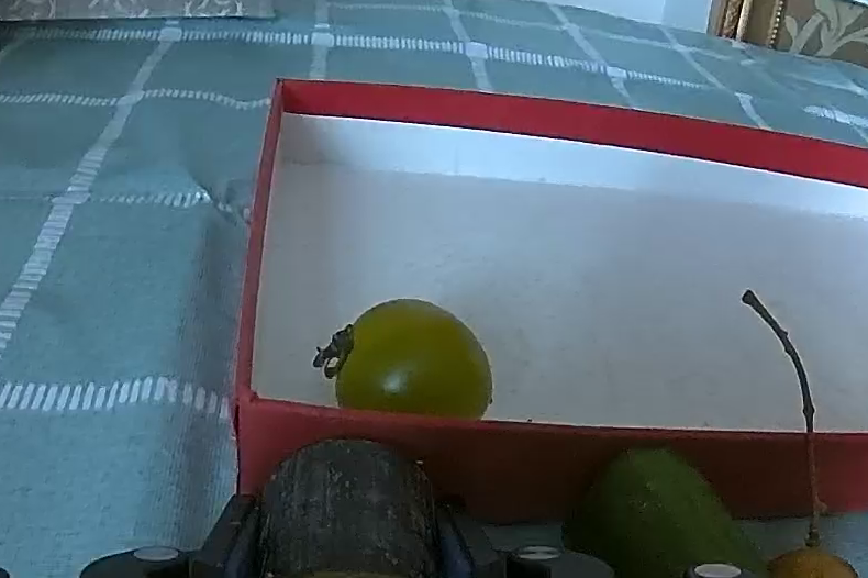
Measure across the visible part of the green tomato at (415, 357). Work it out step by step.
True span ≈ 3.9 cm
Edges: (318, 349), (489, 363)
Apparent span = sqrt((489 - 318)^2 + (363 - 349)^2) = 172 px
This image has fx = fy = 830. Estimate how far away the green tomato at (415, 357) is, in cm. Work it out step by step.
Distance from the camera = focal length * true span / apparent span = 830 * 3.9 / 172 = 18.8 cm
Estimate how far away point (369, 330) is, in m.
0.184
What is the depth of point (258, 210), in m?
0.225
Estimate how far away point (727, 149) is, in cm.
32.8
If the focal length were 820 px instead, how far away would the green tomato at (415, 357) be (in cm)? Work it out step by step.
Distance from the camera = focal length * true span / apparent span = 820 * 3.9 / 172 = 18.6 cm
